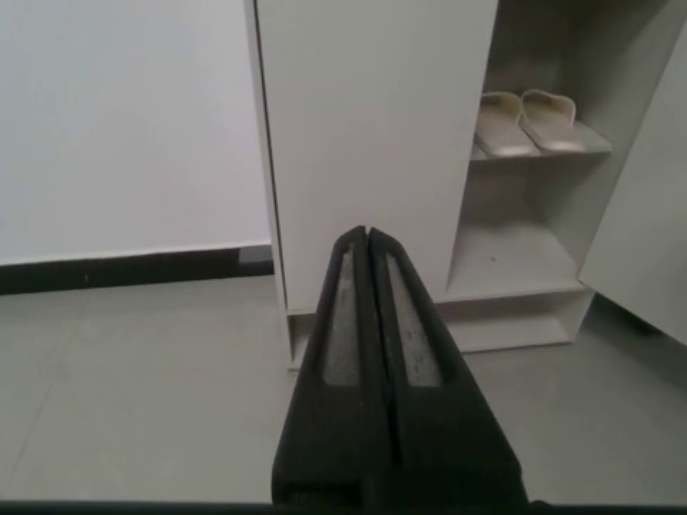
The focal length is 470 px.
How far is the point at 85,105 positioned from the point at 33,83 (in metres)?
0.068

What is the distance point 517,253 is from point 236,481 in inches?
20.86

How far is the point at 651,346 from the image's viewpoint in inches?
30.80

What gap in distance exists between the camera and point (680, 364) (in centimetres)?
75.8

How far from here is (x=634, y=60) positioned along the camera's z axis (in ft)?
1.879

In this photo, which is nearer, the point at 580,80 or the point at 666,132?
the point at 666,132

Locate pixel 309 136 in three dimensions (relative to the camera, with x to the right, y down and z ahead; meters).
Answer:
(-0.035, -0.123, 0.479)

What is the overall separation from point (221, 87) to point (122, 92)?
0.463 feet

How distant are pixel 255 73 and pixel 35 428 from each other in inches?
23.39

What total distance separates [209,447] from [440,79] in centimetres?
54.6

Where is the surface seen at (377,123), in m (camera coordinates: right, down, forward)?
(0.034, -0.137, 0.484)

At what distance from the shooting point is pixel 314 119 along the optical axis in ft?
1.538

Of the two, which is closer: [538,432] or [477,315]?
[538,432]

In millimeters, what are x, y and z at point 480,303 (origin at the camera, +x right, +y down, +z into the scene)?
(234, 80, 814)

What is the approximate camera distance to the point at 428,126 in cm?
49.8

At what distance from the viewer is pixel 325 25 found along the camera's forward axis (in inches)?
16.41

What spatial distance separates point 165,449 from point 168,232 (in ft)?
1.200

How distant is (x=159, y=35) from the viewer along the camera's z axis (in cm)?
63.2

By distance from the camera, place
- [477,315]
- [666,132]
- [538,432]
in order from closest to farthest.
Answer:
[666,132] < [538,432] < [477,315]

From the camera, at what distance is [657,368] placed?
0.750 metres

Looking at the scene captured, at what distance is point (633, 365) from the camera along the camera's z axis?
0.753m

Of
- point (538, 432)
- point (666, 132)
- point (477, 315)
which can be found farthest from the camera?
point (477, 315)

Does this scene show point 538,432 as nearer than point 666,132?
No
